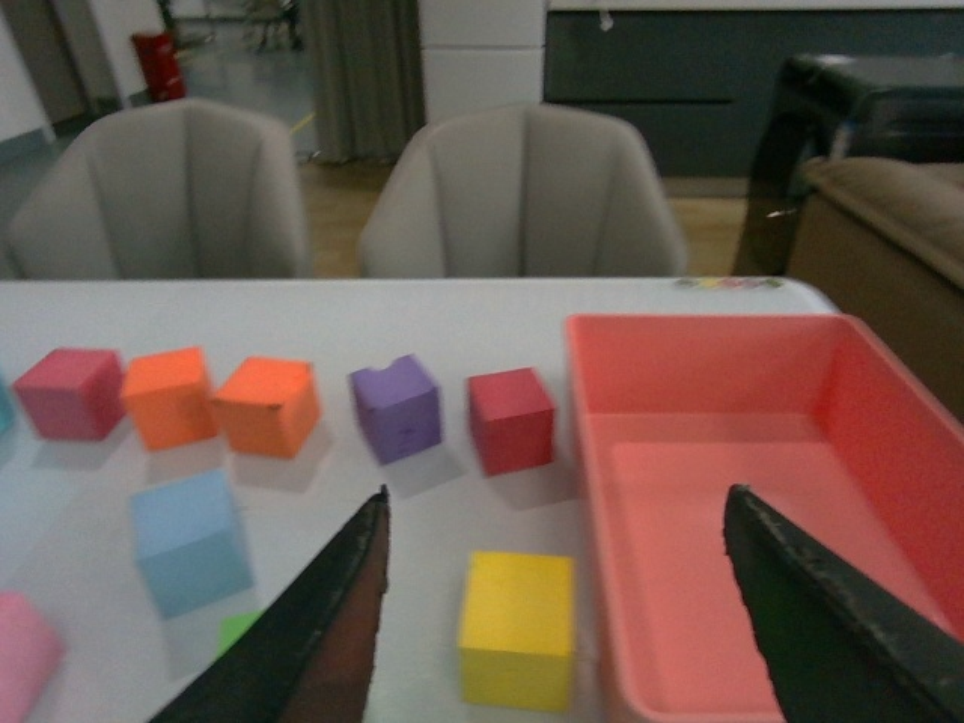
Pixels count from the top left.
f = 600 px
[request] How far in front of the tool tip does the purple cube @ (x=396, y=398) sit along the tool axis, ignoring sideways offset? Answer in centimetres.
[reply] 32.8 centimetres
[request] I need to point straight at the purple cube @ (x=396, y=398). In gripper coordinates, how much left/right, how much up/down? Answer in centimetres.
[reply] 7.8 centimetres left, 19.2 centimetres down
